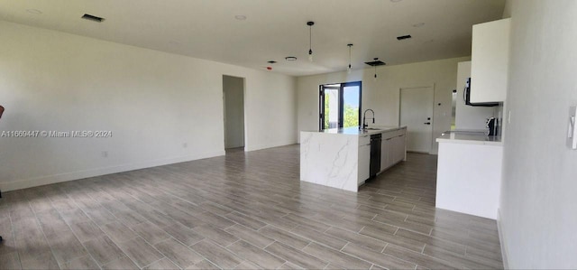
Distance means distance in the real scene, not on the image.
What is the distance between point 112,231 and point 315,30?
403 centimetres

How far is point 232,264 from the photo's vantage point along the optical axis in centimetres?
202

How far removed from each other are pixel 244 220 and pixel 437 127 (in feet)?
21.5

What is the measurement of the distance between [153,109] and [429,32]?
5880mm

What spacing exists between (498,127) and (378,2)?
95.7 inches

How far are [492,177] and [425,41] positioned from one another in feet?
11.0

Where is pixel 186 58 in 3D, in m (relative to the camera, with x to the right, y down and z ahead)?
(-2.55, -1.91, 6.27)

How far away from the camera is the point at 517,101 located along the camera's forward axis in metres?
1.91

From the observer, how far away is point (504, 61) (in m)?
2.69

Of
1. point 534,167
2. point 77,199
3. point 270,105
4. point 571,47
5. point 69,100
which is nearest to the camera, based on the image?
point 571,47

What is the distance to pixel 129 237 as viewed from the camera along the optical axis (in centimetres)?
247

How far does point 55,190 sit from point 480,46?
6.24m

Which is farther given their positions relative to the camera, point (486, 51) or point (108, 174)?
point (108, 174)

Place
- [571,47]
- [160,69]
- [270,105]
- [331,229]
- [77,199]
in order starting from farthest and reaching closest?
[270,105] → [160,69] → [77,199] → [331,229] → [571,47]

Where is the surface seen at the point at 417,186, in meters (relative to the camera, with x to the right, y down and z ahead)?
(2.10, 0.84, 4.09)

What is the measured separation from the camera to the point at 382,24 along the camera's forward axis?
4.15 m

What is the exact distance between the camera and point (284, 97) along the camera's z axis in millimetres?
9516

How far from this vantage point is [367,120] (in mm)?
8430

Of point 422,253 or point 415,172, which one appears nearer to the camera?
point 422,253

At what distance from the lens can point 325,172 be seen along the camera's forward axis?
4.15 m

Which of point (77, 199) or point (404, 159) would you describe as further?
point (404, 159)

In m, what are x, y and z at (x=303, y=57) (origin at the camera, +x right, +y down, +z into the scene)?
(0.38, -1.99, 6.46)

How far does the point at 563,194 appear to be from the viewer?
2.73 ft
